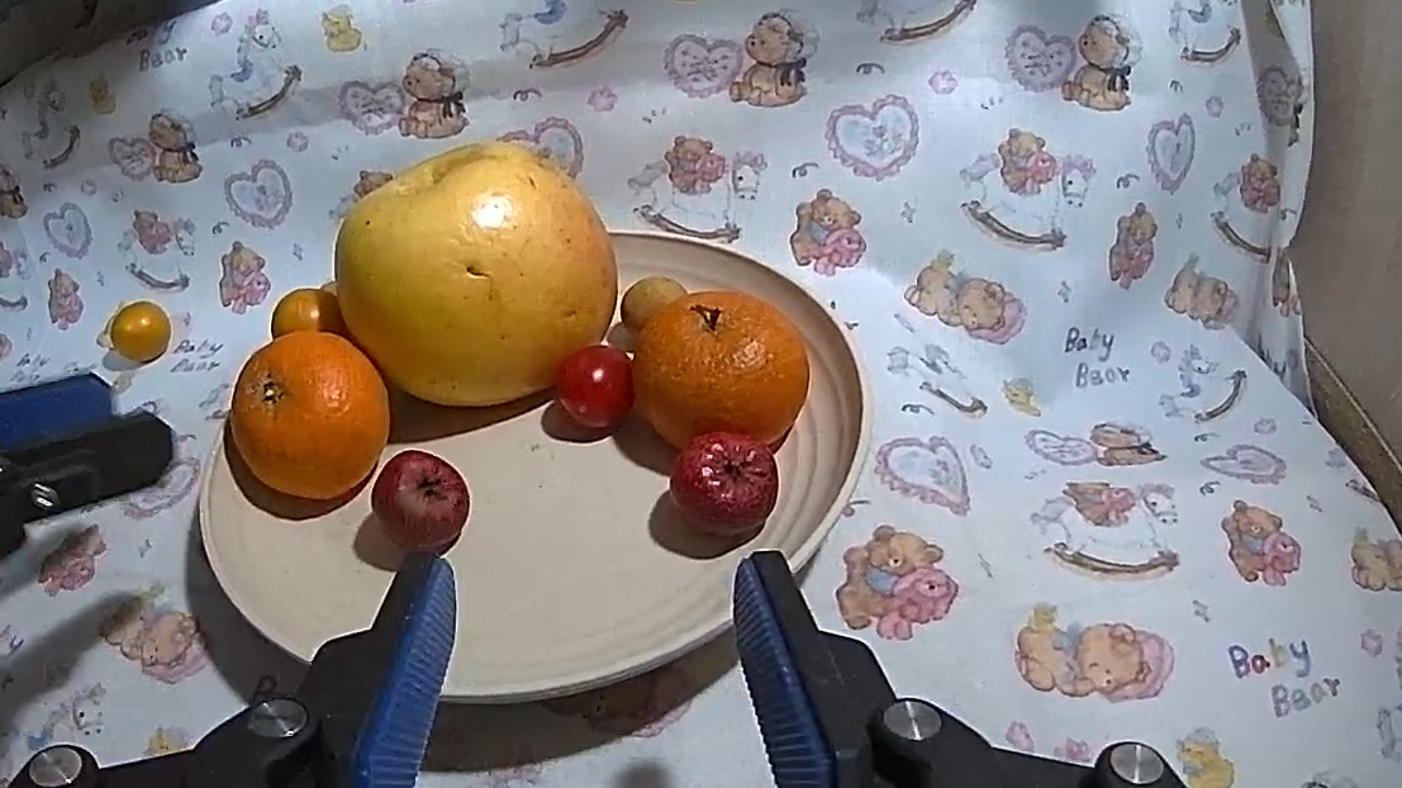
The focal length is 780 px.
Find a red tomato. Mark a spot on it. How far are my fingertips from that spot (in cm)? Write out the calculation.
Where the fingertips would meet: at (602, 582), depth: about 12.9 cm
Red tomato: at (592, 387), depth: about 22.5 cm
Ahead = object depth - fingertip depth = 22.5 - 12.9 = 9.6 cm
Right of the fingertips: about -0.2 cm
Down from the fingertips: about -3.1 cm
Distance = sqrt(ahead^2 + right^2 + down^2) = sqrt(9.6^2 + (-0.2)^2 + (-3.1)^2) = 10.1 cm
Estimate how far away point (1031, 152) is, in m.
0.25
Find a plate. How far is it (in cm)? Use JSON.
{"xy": [584, 580], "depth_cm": 19.3}
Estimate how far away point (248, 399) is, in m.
0.21
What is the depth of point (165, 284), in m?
0.35
